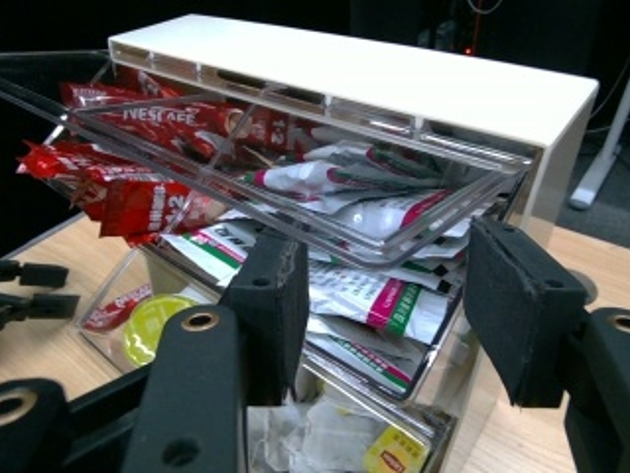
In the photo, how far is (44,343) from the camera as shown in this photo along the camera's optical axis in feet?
1.410

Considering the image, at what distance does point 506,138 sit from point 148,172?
163mm

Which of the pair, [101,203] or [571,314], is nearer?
[571,314]

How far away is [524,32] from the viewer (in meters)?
1.531

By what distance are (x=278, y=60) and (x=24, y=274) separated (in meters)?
0.391

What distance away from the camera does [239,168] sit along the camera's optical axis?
0.724 feet

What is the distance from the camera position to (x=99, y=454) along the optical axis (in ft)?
0.210

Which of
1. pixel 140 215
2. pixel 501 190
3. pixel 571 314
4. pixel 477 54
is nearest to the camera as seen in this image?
pixel 571 314

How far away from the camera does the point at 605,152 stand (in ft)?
5.081

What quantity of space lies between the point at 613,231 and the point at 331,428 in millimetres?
1469

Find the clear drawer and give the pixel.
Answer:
(351, 211)

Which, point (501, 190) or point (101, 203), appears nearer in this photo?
point (501, 190)

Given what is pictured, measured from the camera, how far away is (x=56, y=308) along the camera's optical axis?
43.2cm

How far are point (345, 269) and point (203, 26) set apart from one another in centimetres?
19.4

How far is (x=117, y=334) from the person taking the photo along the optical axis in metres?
0.322

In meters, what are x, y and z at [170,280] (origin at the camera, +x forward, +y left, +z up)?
(0.334, 0.108, -0.033)

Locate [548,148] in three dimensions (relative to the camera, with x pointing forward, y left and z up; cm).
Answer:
(13.0, -7.5, 2.8)

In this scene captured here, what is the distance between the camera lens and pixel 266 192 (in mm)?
196
